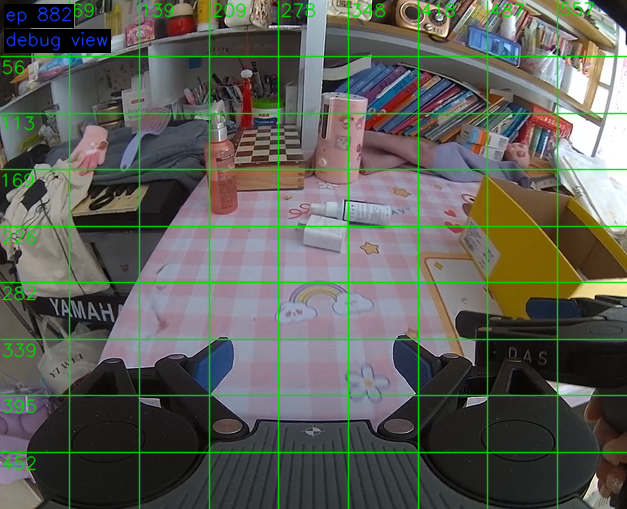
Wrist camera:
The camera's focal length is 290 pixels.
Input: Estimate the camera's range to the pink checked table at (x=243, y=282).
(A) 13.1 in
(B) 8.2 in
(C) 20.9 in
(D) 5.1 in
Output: (A)
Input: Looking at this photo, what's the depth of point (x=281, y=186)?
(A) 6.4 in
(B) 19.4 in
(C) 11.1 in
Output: (B)
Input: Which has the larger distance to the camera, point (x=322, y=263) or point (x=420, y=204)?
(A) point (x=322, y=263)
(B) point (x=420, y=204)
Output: (B)
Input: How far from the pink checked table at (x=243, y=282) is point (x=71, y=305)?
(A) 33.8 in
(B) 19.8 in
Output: (A)
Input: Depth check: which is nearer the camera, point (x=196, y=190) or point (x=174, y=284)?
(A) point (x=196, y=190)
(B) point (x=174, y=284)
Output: (B)
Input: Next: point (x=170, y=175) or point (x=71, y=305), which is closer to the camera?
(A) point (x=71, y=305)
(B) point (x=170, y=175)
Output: (B)
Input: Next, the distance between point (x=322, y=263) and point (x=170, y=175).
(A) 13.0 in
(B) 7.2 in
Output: (A)
